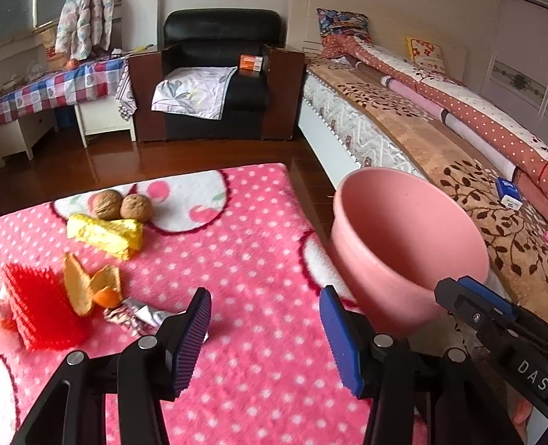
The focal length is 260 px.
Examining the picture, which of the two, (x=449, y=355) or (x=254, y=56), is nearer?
(x=449, y=355)

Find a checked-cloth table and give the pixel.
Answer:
(51, 90)

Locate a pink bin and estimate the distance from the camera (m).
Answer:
(404, 245), 0.410 m

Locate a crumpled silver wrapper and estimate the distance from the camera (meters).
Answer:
(137, 315), 0.167 meters

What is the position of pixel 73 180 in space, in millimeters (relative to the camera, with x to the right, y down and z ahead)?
(-1085, -235, 1087)

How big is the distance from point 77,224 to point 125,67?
1258 millimetres

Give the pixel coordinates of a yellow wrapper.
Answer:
[108, 235]

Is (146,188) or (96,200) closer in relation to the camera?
(96,200)

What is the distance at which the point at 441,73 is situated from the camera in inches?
61.17

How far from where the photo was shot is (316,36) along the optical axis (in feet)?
4.905

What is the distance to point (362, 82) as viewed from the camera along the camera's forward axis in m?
0.941

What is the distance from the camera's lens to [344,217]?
25.8 cm

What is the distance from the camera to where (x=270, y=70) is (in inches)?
45.98

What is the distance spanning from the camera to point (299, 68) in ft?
3.851

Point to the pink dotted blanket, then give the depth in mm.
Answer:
(227,262), 247 mm

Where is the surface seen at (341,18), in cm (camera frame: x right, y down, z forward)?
(48.2, -143.3, 135.1)

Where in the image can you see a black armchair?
[219, 77]

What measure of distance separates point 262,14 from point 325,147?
119.2cm

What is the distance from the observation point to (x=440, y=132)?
24.02 inches

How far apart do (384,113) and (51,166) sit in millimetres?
1811

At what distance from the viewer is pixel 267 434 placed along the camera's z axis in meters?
0.139

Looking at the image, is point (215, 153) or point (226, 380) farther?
point (215, 153)

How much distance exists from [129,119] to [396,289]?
1.543m
